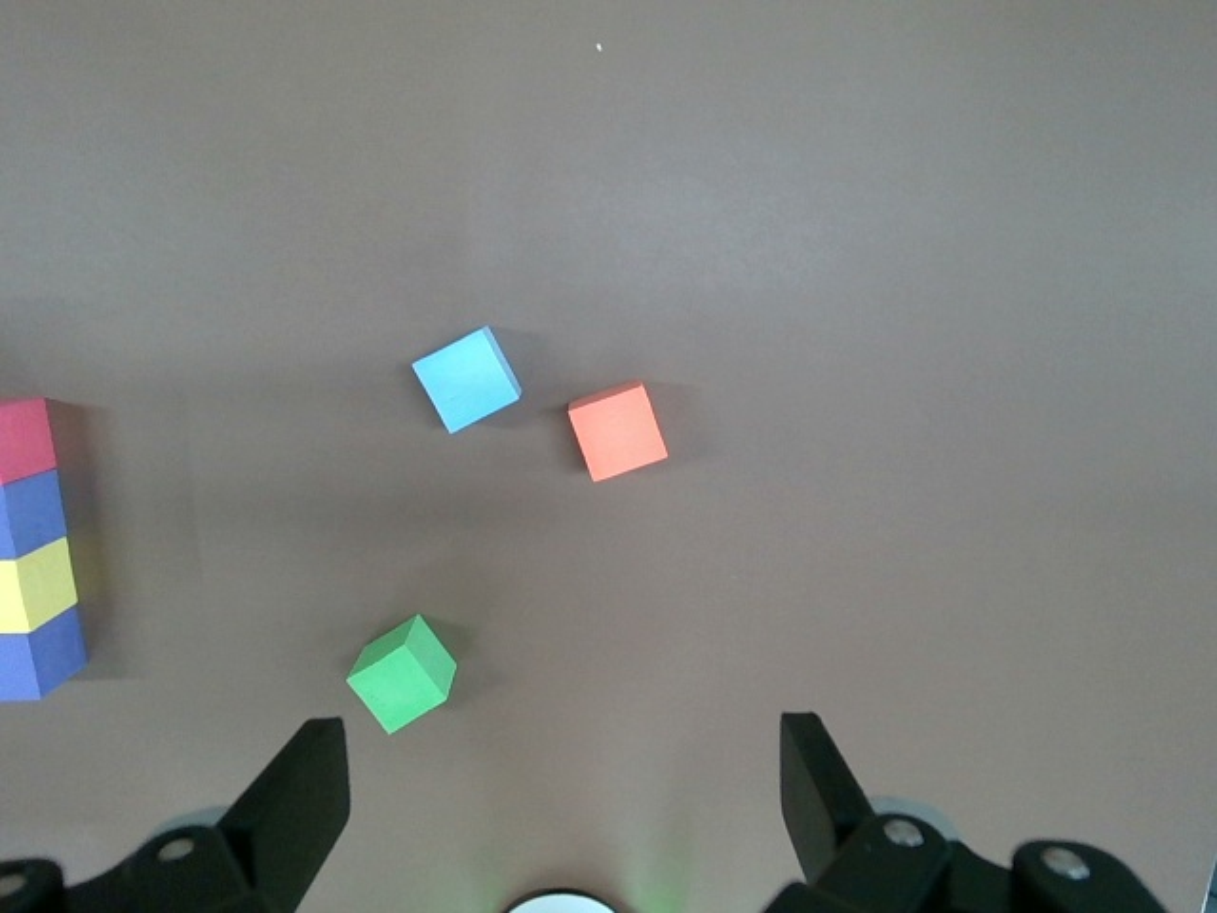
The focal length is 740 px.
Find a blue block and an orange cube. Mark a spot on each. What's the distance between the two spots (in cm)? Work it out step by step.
Blue block: at (466, 379), depth ≈ 55.7 cm
Orange cube: at (615, 423), depth ≈ 57.1 cm
Difference in the image plane ≈ 11.7 cm
Depth difference = 57.1 - 55.7 = 1.4 cm
Straight-line distance = √(difference in the image plane² + depth difference²) = √(11.7² + 1.4²) = 11.8 cm
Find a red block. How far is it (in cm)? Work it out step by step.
Pixel: (27, 455)
Opposite edges: (28, 400), (28, 476)
Apparent size = 476 - 400 = 76 px
Actual size ≈ 6.1 cm
Depth = focal length · actual size / apparent size = 740 · 6.1 / 76 = 59.4 cm
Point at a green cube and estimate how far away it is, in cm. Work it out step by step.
Pixel: (404, 670)
Opposite edges: (366, 703), (442, 646)
Apparent size = √((442 - 366)² + (703 - 646)²) = 95 px
Actual size ≈ 7.7 cm
Depth = focal length · actual size / apparent size = 740 · 7.7 / 95 = 60.0 cm
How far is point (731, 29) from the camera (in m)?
0.565
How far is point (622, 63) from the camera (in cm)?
56.7
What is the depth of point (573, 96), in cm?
57.0
